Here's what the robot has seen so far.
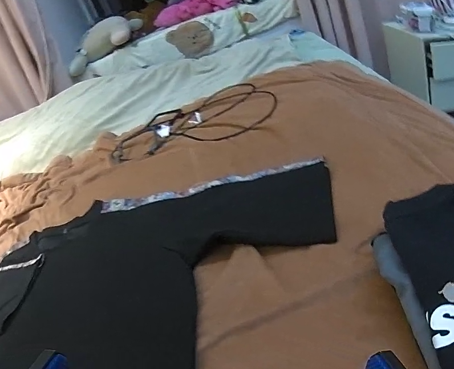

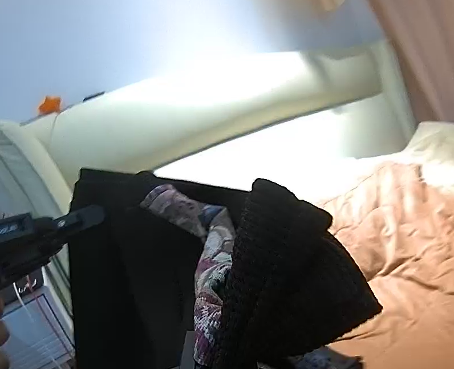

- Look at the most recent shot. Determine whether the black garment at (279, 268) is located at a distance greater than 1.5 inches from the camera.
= Yes.
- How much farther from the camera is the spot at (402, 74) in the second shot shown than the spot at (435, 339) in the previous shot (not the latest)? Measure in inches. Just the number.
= 51.2
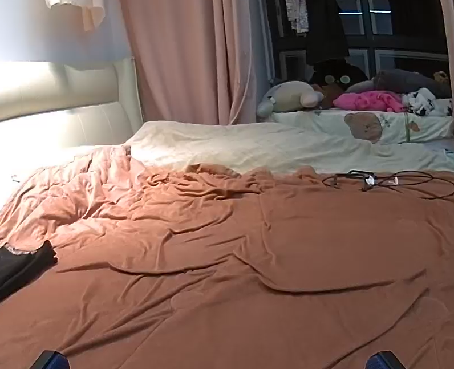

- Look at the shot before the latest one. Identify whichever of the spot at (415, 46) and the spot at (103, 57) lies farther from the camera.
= spot at (415, 46)
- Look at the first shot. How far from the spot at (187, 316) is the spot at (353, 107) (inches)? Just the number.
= 18.5
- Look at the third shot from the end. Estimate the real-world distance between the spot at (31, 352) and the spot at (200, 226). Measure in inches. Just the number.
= 12.2
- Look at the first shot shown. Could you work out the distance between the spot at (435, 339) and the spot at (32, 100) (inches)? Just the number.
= 70.4
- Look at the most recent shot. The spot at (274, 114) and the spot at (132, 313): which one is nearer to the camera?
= spot at (132, 313)
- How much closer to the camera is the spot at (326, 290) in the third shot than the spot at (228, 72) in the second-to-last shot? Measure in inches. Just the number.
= 27.4
